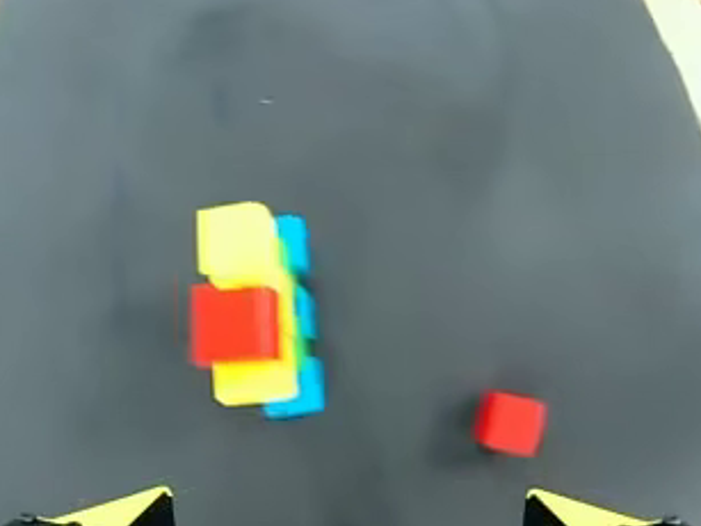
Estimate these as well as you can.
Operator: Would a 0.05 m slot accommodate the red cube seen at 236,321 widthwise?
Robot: yes
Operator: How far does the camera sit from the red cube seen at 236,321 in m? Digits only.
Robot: 0.181
